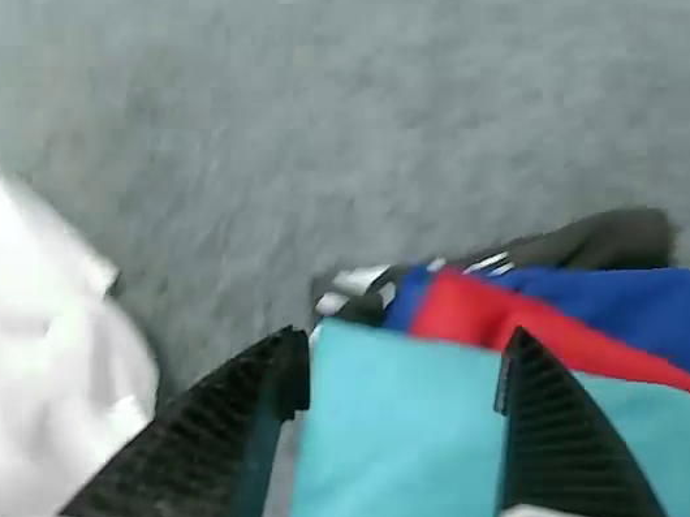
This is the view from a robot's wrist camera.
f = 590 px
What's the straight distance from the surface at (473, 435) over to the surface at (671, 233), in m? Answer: Roughly 0.141 metres in a straight line.
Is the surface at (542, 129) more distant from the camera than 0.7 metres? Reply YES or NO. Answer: NO
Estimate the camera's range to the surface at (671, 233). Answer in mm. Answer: Maybe 270 millimetres.
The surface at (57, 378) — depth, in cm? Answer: 25.8 centimetres or so.
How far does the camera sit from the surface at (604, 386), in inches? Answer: Approximately 8.3 inches.
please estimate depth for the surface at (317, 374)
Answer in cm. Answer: Somewhere near 22.6 centimetres.
